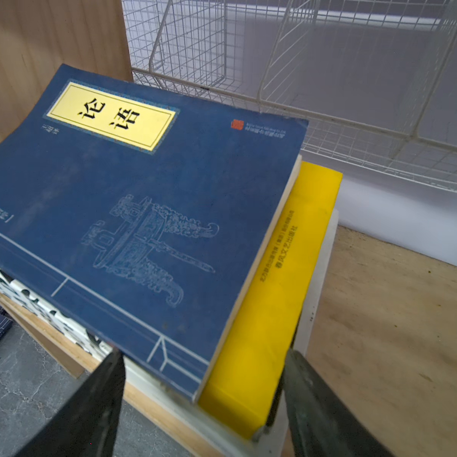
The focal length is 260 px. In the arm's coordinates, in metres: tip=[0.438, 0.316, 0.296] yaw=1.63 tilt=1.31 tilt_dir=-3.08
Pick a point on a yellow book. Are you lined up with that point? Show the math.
Yellow book: pixel (237, 395)
Going straight down, the gripper lands at: (199, 366)
Gap right in the picture ≈ 0.014 m
Gap up in the picture ≈ -0.009 m
Picture right, in the arm's axes = (cos(yaw), sin(yaw)) = (cos(1.63), sin(1.63)) = (-0.059, 0.998)
Picture up, in the arm's axes = (-sin(yaw), cos(yaw)) = (-0.998, -0.059)
Move = gap right × picture right + gap up × picture up = 0.014 × (-0.059, 0.998) + (-0.009) × (-0.998, -0.059) = (0.008, 0.015) m
Target = tip + move = (0.438, 0.316) + (0.008, 0.015) = (0.446, 0.331) m
Distance to move = √(0.008² + 0.015²) = 0.017 m
Lined up (within 0.02 m)? 0.017 < 0.02, so yes
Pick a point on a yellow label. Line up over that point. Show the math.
Yellow label: pixel (113, 116)
Going straight down, the gripper lands at: (199, 366)
Gap right in the picture ≈ -0.055 m
Gap up in the picture ≈ 0.127 m
Picture right, in the arm's axes = (cos(yaw), sin(yaw)) = (cos(1.63), sin(1.63)) = (-0.059, 0.998)
Picture up, in the arm's axes = (-sin(yaw), cos(yaw)) = (-0.998, -0.059)
Move = gap right × picture right + gap up × picture up = -0.055 × (-0.059, 0.998) + 0.127 × (-0.998, -0.059) = (-0.124, -0.062) m
Target = tip + move = (0.438, 0.316) + (-0.124, -0.062) = (0.314, 0.254) m
Distance to move = √((-0.124)² + (-0.062)²) = 0.139 m
Lined up already (within 0.02 m)? 0.139 ≥ 0.02, so no
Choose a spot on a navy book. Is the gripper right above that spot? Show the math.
Navy book: pixel (120, 205)
Going straight down, the gripper lands at: (199, 366)
Gap right in the picture ≈ -0.039 m
Gap up in the picture ≈ 0.065 m
Picture right, in the arm's axes = (cos(yaw), sin(yaw)) = (cos(1.63), sin(1.63)) = (-0.059, 0.998)
Picture up, in the arm's axes = (-sin(yaw), cos(yaw)) = (-0.998, -0.059)
Move = gap right × picture right + gap up × picture up = -0.039 × (-0.059, 0.998) + 0.065 × (-0.998, -0.059) = (-0.063, -0.043) m
Target = tip + move = (0.438, 0.316) + (-0.063, -0.043) = (0.375, 0.273) m
Distance to move = √((-0.063)² + (-0.043)²) = 0.076 m
Lined up (within 0.02 m)? 0.076 ≥ 0.02, so no
